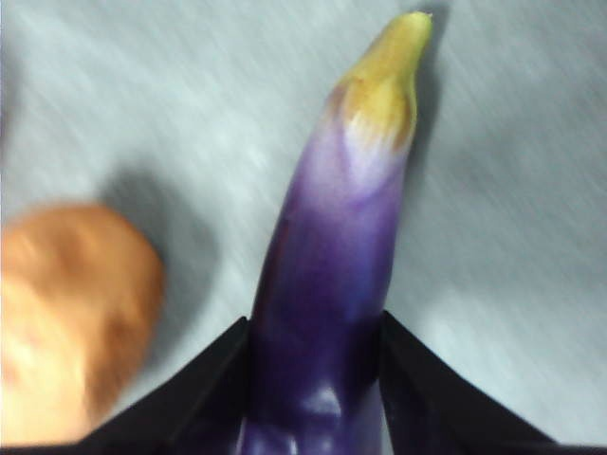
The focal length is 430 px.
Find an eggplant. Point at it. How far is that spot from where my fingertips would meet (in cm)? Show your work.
Where the fingertips would meet: at (314, 328), depth ≈ 12.3 cm
Eggplant: at (315, 400), depth ≈ 9.4 cm
Ahead = object depth − fingertip depth = 9.4 − 12.3 = -2.9 cm
Right of the fingertips ≈ 0.0 cm
Down from the fingertips ≈ 0.9 cm
Distance = √(ahead² + right² + down²) = √((-2.9)² + 0.0² + 0.9²) = 3.0 cm
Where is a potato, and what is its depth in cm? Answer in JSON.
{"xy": [82, 277], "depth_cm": 12.0}
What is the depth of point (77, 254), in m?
0.122
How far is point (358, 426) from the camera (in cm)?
9.7
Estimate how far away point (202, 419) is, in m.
0.077
